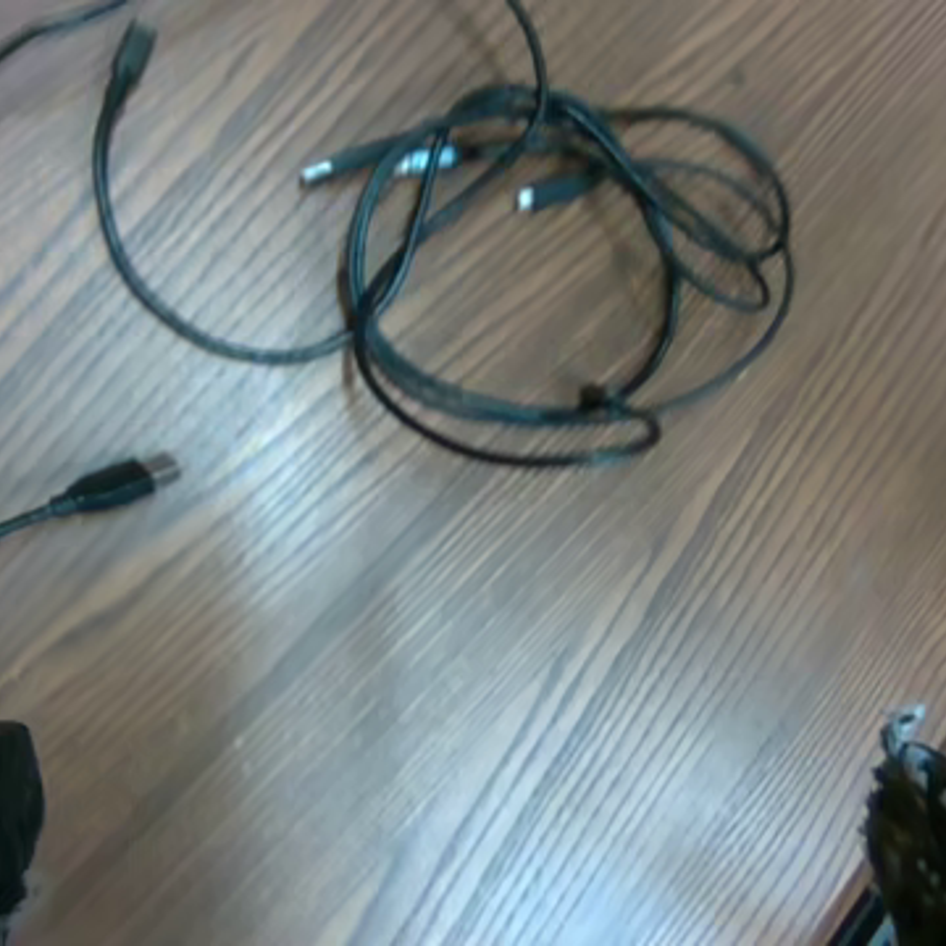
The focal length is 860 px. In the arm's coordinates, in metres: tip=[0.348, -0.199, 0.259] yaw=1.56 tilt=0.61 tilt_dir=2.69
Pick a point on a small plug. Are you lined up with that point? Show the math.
Small plug: at (127, 482)
Spot straight below the gripper: (277, 607)
Gap right in the image: about -0.060 m
Gap up in the image: about 0.049 m
Image right, in the arm's axes = (cos(yaw), sin(yaw)) = (cos(1.56), sin(1.56)) = (0.011, 1.000)
Image up, in the arm's axes = (-sin(yaw), cos(yaw)) = (-1.000, 0.011)
Move = gap right * image right + gap up * image up = -0.060 * (0.011, 1.000) + 0.049 * (-1.000, 0.011) = (-0.050, -0.059) m
Goal = tip + move = (0.348, -0.199) + (-0.050, -0.059) = (0.298, -0.258) m
Distance to move = sqrt((-0.050)^2 + (-0.059)^2) = 0.077 m
Lined up (within 0.02 m)? 0.077 >= 0.02, so no
